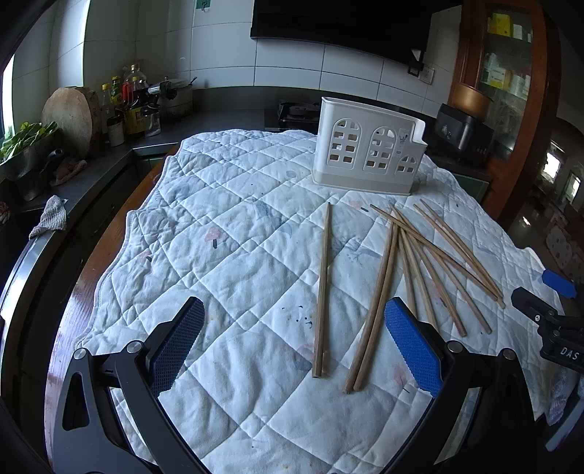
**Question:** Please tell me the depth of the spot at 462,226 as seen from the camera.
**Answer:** approximately 33.5 cm

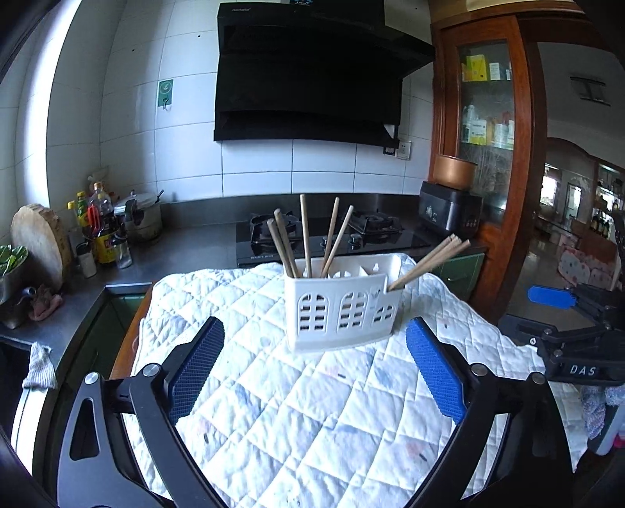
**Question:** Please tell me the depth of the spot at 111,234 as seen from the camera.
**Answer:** approximately 59.0 cm

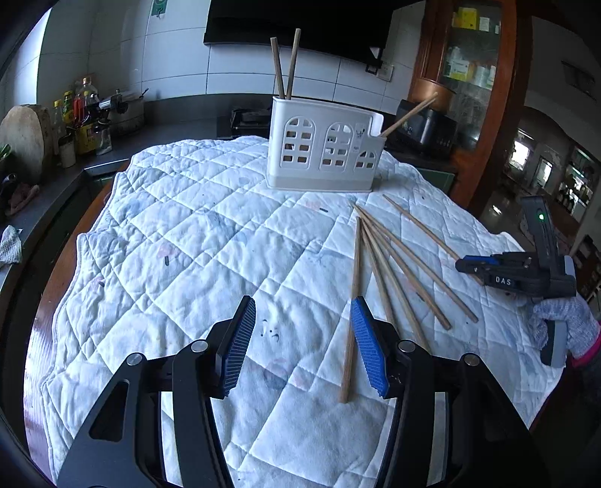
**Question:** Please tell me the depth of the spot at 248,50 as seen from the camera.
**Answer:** approximately 77.3 cm

